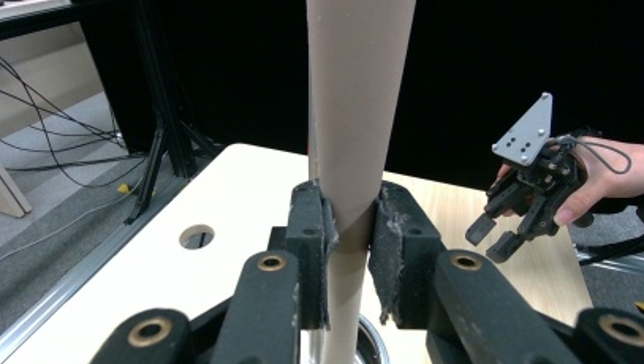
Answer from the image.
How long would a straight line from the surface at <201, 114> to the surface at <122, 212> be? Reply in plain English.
Taking depth into account, the surface at <201, 114> and the surface at <122, 212> are 20.8 inches apart.
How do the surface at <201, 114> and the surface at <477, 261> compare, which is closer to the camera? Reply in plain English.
The surface at <201, 114> and the surface at <477, 261> differ in depth, and the closer of them is the surface at <477, 261>.
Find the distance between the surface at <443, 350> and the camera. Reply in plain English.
The depth of the surface at <443, 350> is 2.8 inches.
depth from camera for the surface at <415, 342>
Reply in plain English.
In this image, the depth of the surface at <415, 342> is roughly 14.9 inches.
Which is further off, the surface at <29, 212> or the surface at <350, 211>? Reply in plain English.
Ranking the surface at <29, 212> and the surface at <350, 211> by depth, the farther comes out as the surface at <29, 212>.
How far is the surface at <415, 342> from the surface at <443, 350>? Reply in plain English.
The estimated distance from the surface at <443, 350> to the surface at <415, 342> is 13.7 inches.
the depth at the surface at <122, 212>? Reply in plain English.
The estimated depth of the surface at <122, 212> from the camera is 56.3 inches.
